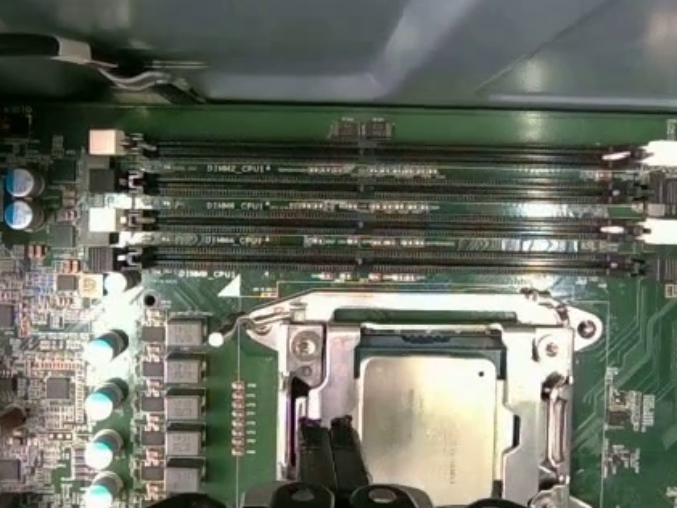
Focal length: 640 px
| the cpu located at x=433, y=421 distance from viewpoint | 183 millimetres |
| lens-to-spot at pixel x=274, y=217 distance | 184 millimetres |
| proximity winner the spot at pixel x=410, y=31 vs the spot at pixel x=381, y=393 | the spot at pixel x=410, y=31 |
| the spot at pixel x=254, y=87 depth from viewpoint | 177 millimetres |
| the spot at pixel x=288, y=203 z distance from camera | 184 millimetres |
